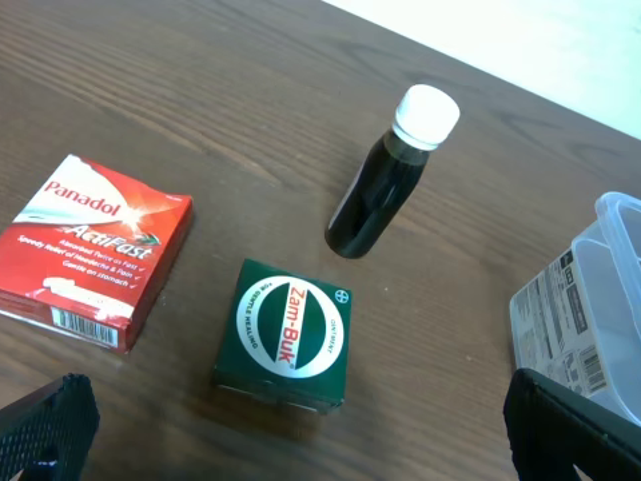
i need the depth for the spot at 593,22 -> 507 mm
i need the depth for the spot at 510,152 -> 454 mm
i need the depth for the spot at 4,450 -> 64 mm
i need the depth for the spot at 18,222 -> 192 mm
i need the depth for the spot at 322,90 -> 408 mm
